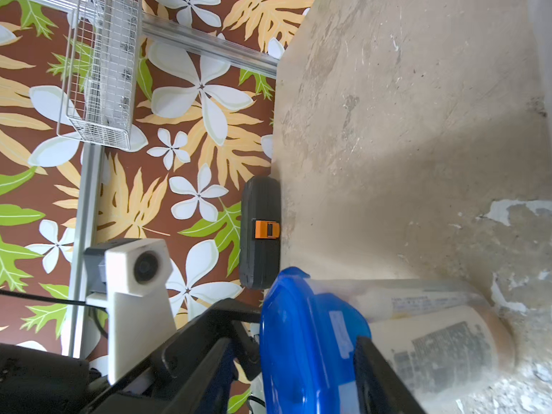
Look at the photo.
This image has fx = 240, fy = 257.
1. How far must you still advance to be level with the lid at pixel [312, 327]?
12 millimeters
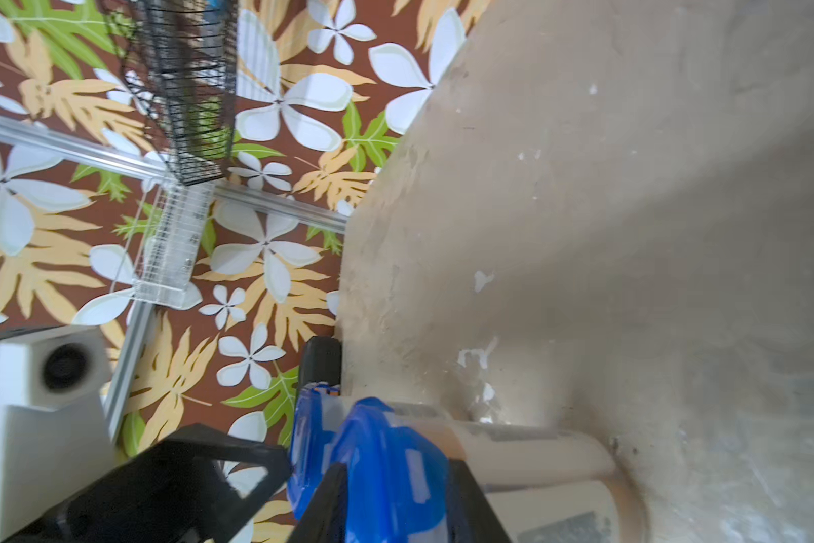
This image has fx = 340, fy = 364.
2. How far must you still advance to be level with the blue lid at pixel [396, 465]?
22 millimeters
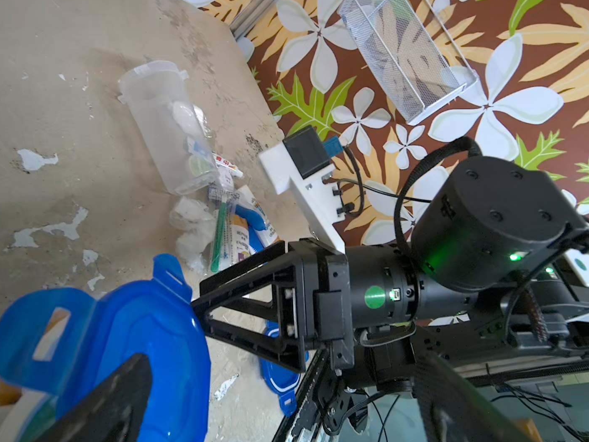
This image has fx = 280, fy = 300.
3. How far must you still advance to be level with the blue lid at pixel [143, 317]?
39 millimeters
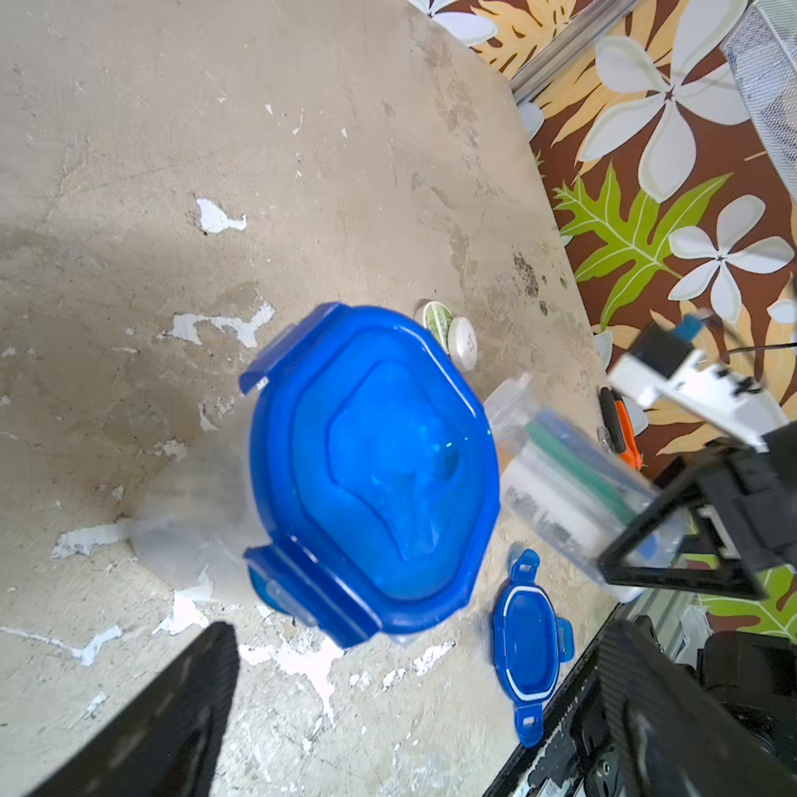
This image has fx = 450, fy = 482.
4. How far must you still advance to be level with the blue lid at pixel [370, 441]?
38 millimeters
